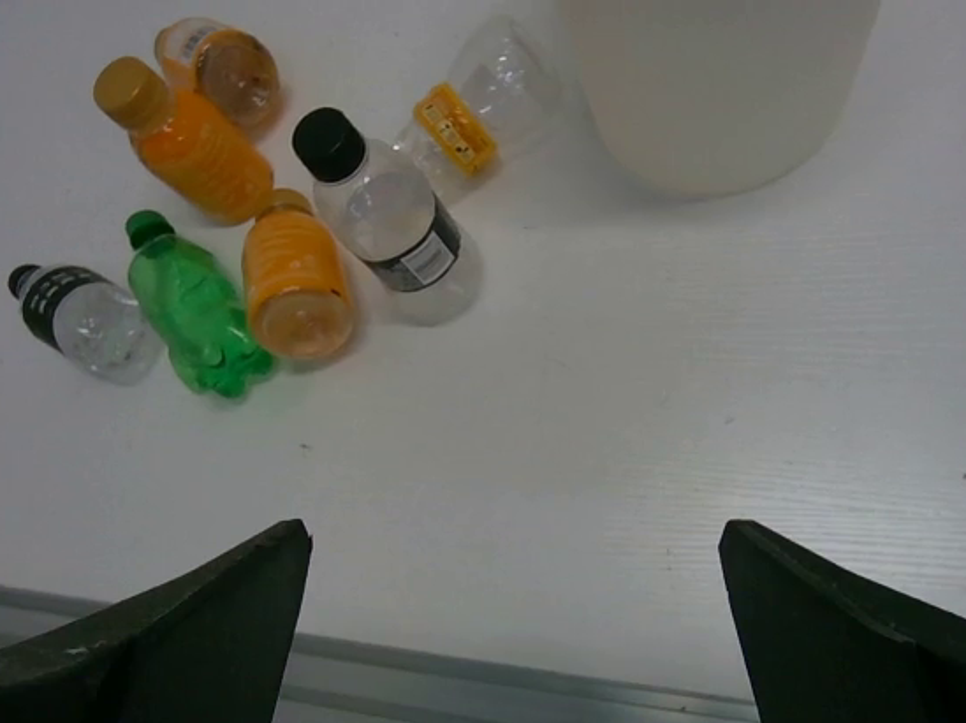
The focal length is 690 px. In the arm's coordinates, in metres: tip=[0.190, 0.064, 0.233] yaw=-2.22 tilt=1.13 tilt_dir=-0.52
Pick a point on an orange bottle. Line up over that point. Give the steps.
Orange bottle: at (298, 299)
Where the gripper would land: (641, 584)
Error right in the picture ≈ -0.185 m
Error up in the picture ≈ 0.166 m
Picture right, in the arm's axes = (cos(yaw), sin(yaw)) = (cos(-2.22), sin(-2.22)) = (-0.605, -0.797)
Picture up, in the arm's axes = (-sin(yaw), cos(yaw)) = (0.797, -0.605)
Move = error right × picture right + error up × picture up = -0.185 × (-0.605, -0.797) + 0.166 × (0.797, -0.605) = (0.244, 0.047) m
New position = tip + move = (0.190, 0.064) + (0.244, 0.047) = (0.434, 0.111) m
Distance to move = √(0.244² + 0.047²) = 0.248 m
Already lined up (within 0.02 m)? 0.248 ≥ 0.02, so no
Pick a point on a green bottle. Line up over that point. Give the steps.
Green bottle: at (189, 299)
Where the gripper would land: (641, 584)
Error right in the picture ≈ -0.283 m
Error up in the picture ≈ 0.189 m
Picture right, in the arm's axes = (cos(yaw), sin(yaw)) = (cos(-2.22), sin(-2.22)) = (-0.605, -0.797)
Picture up, in the arm's axes = (-sin(yaw), cos(yaw)) = (0.797, -0.605)
Move = error right × picture right + error up × picture up = -0.283 × (-0.605, -0.797) + 0.189 × (0.797, -0.605) = (0.322, 0.111) m
New position = tip + move = (0.190, 0.064) + (0.322, 0.111) = (0.512, 0.175) m
Distance to move = √(0.322² + 0.111²) = 0.341 m
Already lined up (within 0.02 m)? 0.341 ≥ 0.02, so no
